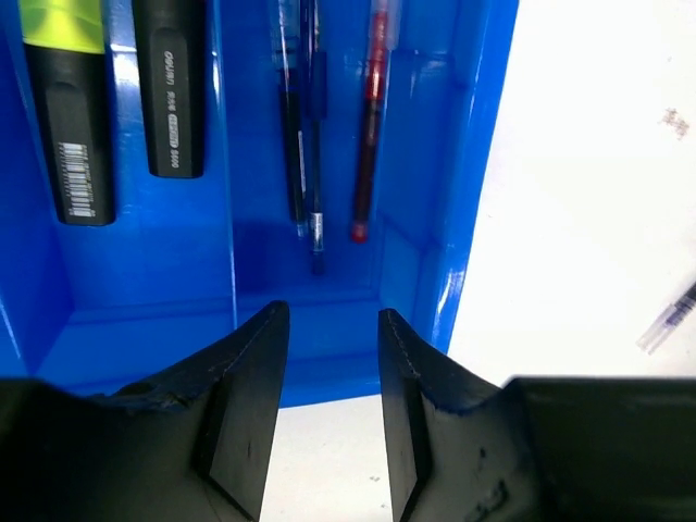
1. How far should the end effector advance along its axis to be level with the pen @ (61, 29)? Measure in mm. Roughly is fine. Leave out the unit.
84
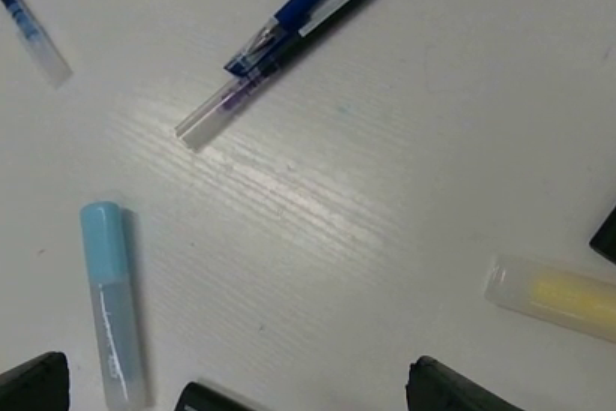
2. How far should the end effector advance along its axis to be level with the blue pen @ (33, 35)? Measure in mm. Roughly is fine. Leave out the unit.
265
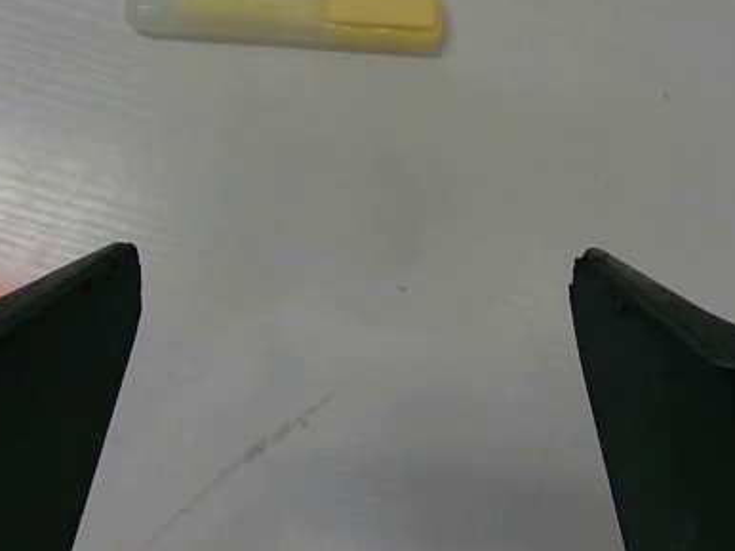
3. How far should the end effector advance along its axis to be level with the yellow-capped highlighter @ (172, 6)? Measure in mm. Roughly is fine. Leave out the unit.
142
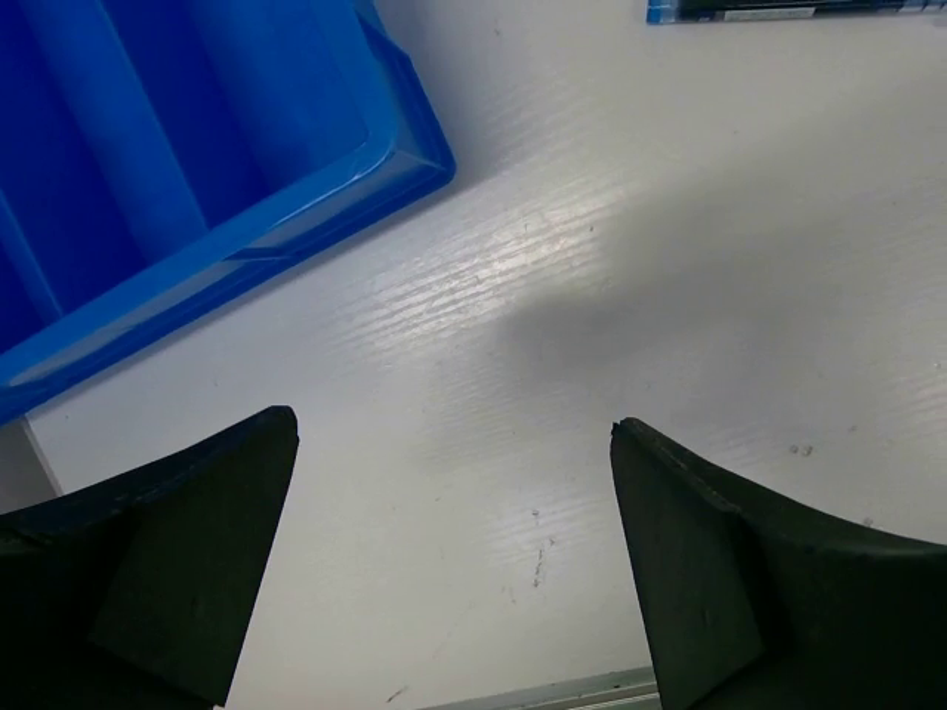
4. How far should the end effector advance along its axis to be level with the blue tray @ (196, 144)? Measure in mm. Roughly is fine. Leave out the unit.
137
